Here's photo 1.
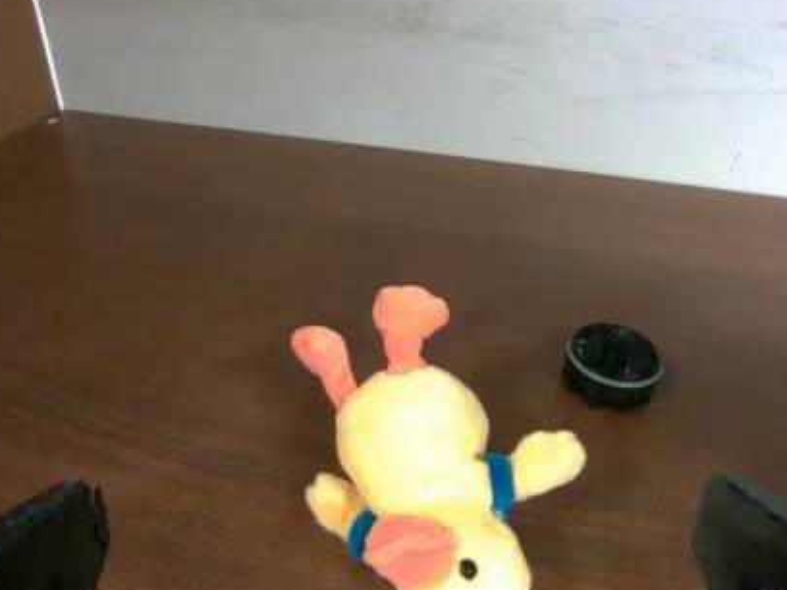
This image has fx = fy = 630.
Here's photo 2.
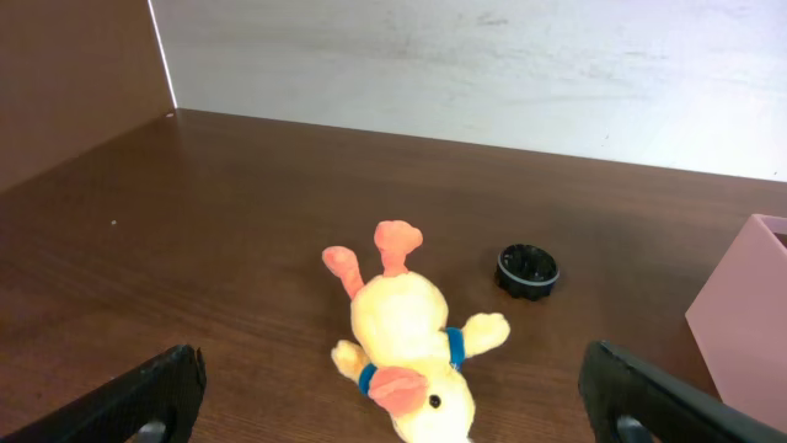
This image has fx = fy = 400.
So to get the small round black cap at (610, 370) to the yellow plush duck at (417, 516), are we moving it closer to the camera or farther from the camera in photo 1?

closer

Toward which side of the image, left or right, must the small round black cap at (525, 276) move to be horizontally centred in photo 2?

left

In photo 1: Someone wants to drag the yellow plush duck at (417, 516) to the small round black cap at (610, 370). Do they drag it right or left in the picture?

right

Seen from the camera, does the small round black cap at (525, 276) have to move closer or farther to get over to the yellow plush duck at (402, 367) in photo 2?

closer

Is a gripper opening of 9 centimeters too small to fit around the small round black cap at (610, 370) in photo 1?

No

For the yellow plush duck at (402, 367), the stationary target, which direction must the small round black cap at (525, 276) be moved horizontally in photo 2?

left

